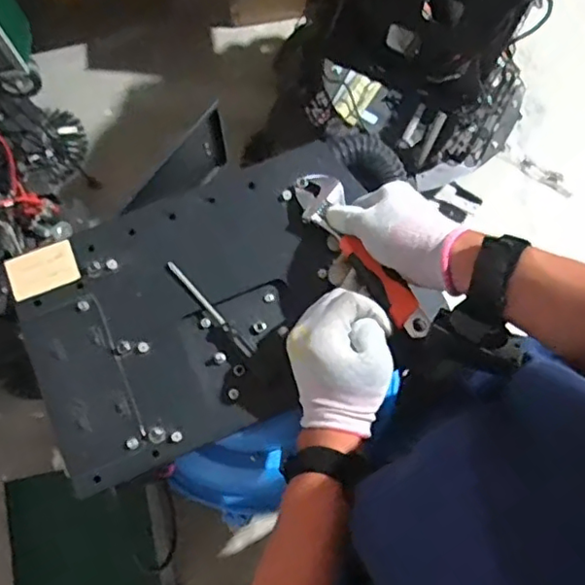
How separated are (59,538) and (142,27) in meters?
1.258

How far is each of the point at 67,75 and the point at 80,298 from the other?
4.168 ft

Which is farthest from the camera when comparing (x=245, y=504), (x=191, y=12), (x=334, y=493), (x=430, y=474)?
(x=191, y=12)

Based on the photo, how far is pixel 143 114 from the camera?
5.372ft

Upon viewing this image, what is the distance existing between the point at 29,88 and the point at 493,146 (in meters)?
1.106

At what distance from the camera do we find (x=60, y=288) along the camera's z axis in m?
0.556

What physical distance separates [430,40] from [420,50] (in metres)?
0.029

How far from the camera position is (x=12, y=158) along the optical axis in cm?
128.0

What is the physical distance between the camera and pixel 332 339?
0.470m

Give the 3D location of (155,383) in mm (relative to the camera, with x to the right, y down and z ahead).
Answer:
(-119, 79, 538)

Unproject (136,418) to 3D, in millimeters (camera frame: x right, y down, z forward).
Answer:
(-134, 108, 529)

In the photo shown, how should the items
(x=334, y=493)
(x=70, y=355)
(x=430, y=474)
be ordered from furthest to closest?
(x=70, y=355) > (x=334, y=493) > (x=430, y=474)

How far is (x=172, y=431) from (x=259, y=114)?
1.379 metres

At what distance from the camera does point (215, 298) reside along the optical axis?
1.821ft

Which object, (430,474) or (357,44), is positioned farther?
(357,44)

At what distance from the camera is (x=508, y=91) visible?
1.383 meters

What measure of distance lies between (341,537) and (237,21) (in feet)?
4.868

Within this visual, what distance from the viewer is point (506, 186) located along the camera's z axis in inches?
63.66

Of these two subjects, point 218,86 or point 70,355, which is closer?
point 70,355

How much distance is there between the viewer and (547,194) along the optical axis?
156.3cm

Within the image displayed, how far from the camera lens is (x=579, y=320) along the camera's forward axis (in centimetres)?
41.0

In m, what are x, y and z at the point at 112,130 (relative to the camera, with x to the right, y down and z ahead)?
(-0.468, -0.420, 1.605)

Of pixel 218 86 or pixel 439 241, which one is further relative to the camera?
pixel 218 86
